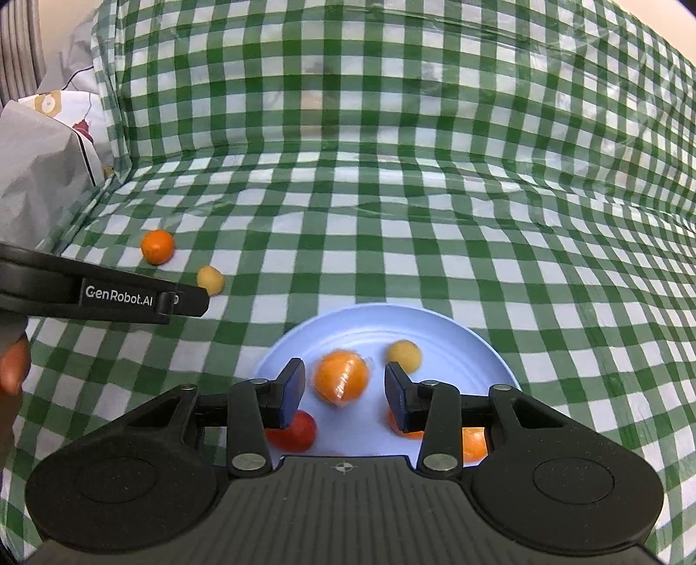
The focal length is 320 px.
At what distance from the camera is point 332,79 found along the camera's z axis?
1.410 ft

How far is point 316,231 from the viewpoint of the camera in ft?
1.189

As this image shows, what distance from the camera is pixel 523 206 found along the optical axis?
1.348ft

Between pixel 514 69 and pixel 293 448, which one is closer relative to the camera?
pixel 293 448

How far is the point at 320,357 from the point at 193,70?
19.47 inches

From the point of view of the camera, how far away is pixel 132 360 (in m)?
0.244

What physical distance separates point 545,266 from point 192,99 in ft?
1.908

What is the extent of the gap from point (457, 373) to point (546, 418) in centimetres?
18.1

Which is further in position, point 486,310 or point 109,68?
point 109,68

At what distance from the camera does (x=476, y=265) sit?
33.5 centimetres

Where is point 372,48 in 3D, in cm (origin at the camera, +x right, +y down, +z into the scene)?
(4.2, -37.1, 39.7)

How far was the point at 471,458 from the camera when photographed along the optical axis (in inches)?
6.57

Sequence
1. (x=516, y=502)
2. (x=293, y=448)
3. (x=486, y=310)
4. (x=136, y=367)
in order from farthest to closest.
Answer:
(x=486, y=310)
(x=136, y=367)
(x=293, y=448)
(x=516, y=502)

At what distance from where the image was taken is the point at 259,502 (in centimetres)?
4.6

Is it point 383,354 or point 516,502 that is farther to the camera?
point 383,354

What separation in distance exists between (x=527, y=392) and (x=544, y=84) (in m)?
0.500

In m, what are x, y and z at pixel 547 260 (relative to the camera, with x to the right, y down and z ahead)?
(0.248, -0.037, 0.343)

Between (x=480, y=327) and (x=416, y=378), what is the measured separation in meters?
0.091

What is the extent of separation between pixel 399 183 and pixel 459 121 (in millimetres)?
175

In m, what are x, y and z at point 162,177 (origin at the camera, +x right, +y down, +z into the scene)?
(-0.302, -0.188, 0.458)

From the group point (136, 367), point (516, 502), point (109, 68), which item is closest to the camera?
point (516, 502)

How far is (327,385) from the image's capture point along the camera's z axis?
0.214 meters

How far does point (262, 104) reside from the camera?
0.453 meters
